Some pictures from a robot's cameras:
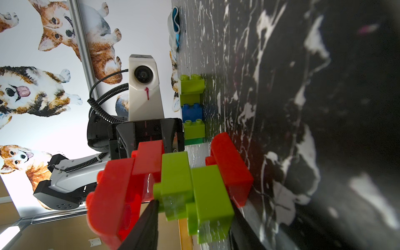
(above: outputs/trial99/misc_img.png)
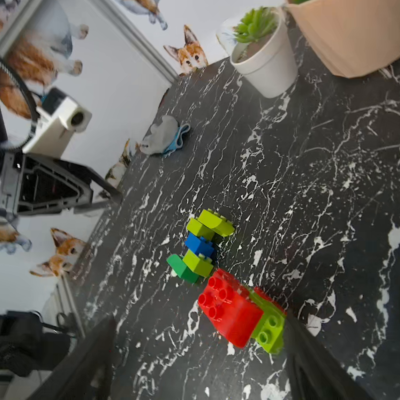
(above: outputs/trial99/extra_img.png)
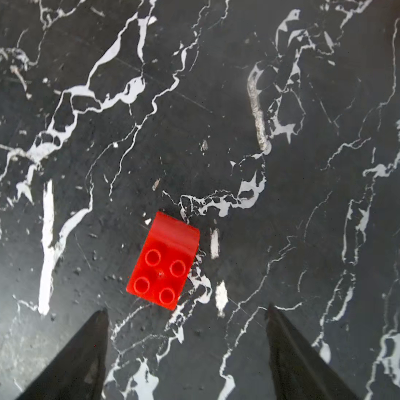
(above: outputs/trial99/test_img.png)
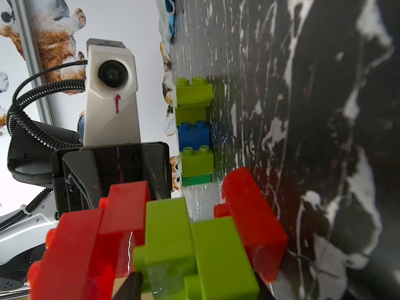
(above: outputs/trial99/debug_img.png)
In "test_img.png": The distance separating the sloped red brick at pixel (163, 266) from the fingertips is 5.5 centimeters.
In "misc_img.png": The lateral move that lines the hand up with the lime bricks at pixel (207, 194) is 0.7 centimeters to the right.
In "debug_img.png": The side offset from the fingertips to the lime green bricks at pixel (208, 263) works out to 0.4 centimeters to the right.
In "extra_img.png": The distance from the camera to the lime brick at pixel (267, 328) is 21.0 centimeters.
